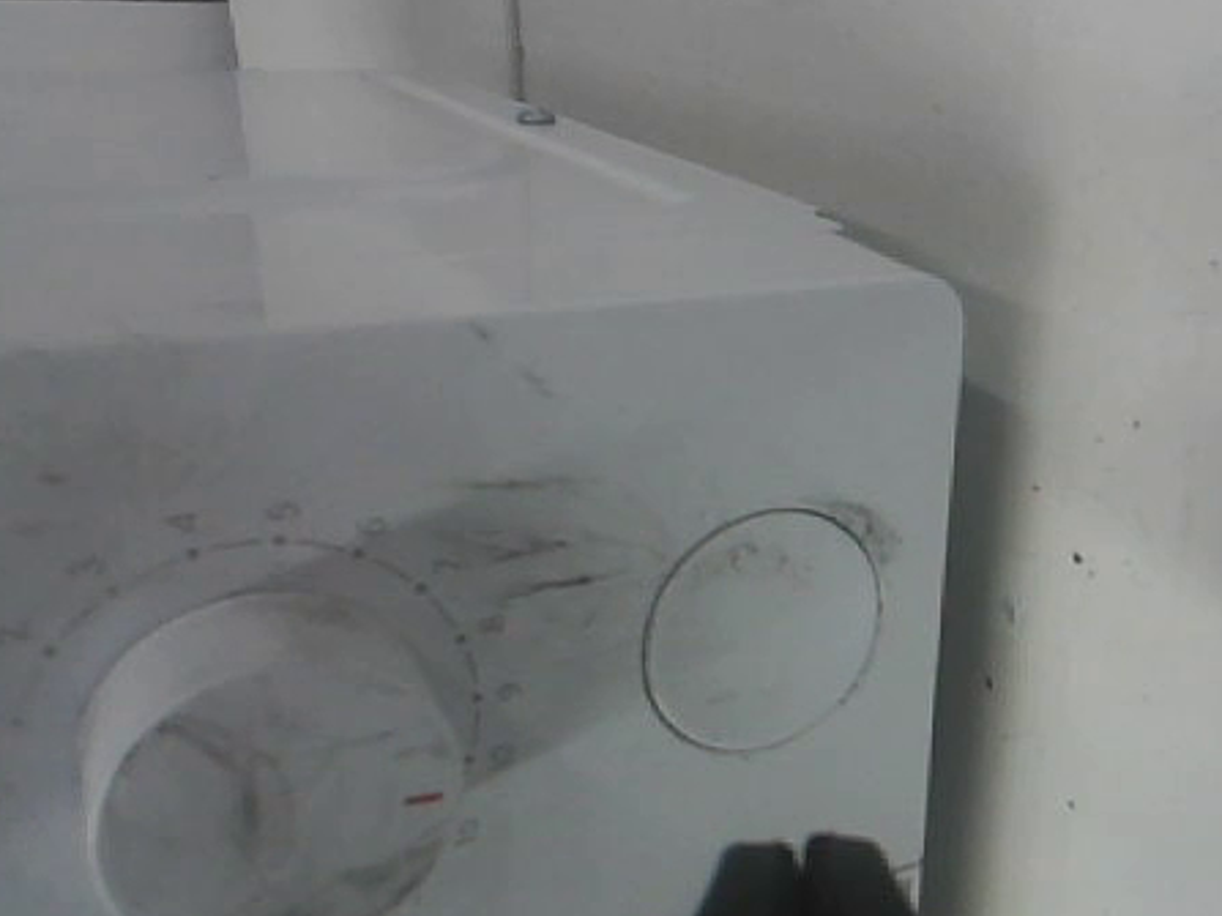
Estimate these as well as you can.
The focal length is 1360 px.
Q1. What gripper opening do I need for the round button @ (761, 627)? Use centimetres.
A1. approximately 3.6 cm

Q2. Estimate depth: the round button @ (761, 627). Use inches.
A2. approximately 7.2 in

